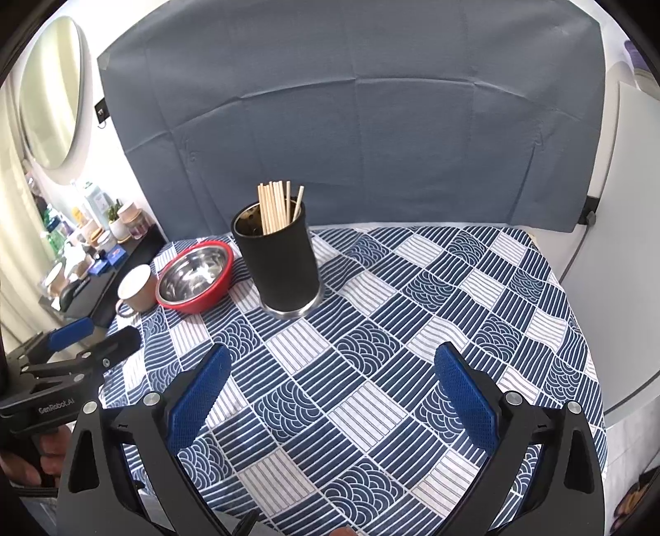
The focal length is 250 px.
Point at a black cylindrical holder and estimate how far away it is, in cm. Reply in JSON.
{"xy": [280, 259], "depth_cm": 33.4}
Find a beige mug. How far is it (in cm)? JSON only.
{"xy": [136, 291], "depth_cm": 41.6}
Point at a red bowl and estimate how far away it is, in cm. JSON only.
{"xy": [207, 298], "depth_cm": 39.8}
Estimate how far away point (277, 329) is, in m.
0.397
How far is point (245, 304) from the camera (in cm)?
44.1
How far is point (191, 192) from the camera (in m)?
0.526
